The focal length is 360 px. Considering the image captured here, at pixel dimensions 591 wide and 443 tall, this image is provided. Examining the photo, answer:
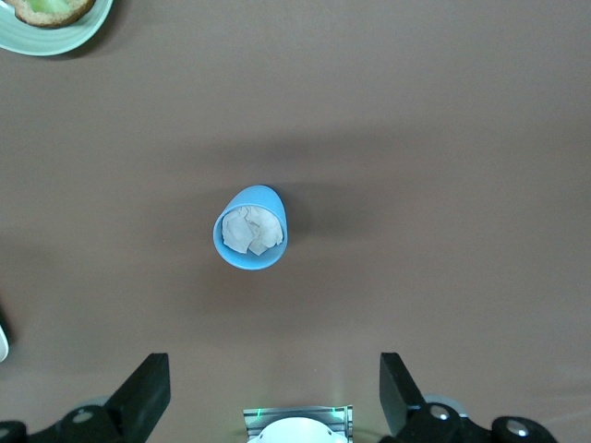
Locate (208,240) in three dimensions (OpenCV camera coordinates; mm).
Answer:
(-125, 20, 496)

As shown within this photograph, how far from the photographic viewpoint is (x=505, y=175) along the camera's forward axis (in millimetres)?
460

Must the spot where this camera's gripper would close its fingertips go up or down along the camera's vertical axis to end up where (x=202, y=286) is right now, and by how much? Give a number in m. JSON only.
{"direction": "down", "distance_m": 0.028}

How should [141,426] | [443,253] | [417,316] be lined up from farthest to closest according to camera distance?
[417,316], [443,253], [141,426]

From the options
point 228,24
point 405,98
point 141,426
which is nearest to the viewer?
point 141,426

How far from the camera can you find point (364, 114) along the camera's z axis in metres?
0.43

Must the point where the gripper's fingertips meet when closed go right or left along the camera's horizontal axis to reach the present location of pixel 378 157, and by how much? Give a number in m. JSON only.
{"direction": "right", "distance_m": 0.110}

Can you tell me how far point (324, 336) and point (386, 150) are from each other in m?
0.30

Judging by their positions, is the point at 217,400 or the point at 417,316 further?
the point at 217,400

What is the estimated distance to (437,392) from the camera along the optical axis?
0.62m

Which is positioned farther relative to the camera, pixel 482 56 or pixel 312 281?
pixel 312 281

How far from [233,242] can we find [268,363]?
276mm

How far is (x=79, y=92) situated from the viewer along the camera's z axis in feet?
1.36

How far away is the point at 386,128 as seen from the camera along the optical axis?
435 mm

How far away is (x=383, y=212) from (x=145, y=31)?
355 millimetres

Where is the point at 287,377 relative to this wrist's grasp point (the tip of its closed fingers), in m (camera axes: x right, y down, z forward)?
(-0.008, 0.193, 0.438)

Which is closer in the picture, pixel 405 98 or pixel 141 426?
pixel 141 426

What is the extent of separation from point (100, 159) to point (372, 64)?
1.151 feet

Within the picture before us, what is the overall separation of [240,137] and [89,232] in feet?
0.83

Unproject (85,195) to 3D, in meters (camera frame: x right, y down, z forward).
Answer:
(-0.280, -0.040, 0.467)

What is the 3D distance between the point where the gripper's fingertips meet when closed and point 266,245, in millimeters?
260

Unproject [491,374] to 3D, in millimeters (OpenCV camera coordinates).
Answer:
(328, 253, 603)

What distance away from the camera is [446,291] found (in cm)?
53.3

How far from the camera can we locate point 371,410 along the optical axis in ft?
2.09

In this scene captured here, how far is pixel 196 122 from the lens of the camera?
43.0cm

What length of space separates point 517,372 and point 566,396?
115 mm

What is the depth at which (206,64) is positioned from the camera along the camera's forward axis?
1.323ft
